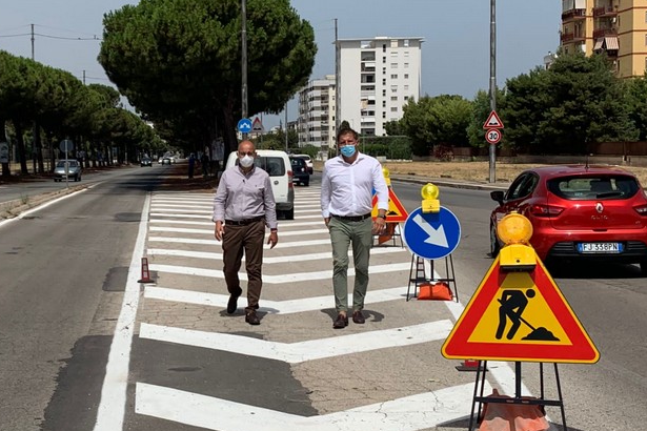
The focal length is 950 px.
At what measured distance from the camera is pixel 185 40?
4207 cm

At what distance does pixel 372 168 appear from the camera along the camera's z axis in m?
8.89

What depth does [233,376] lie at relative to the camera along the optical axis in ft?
22.7

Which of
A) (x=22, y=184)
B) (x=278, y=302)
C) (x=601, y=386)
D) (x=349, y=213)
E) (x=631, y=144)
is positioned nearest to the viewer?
(x=601, y=386)

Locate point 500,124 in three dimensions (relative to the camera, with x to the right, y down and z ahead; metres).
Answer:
(6.84, -3.52, 36.87)

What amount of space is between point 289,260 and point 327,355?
697 centimetres

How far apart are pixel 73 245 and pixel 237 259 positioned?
8.67 m

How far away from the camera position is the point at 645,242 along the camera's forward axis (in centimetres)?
1205

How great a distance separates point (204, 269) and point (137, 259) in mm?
1885

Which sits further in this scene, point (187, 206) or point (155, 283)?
point (187, 206)

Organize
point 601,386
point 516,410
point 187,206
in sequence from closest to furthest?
1. point 516,410
2. point 601,386
3. point 187,206

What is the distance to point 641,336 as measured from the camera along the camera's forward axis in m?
8.41

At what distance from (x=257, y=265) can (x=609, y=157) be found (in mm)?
63175

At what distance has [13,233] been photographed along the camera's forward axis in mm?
19448

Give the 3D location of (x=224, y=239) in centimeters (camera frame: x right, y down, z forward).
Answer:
(-96, 23, 923)

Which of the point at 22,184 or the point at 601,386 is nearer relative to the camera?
the point at 601,386

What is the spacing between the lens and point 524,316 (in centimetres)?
528

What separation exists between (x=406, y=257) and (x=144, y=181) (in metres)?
43.1

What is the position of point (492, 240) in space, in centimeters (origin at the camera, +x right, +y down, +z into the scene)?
(265, 39, 1489)

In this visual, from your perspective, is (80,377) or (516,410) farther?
(80,377)

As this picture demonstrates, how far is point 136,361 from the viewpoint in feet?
24.5

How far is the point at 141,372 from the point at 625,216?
24.1ft

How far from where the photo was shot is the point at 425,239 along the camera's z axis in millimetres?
10173
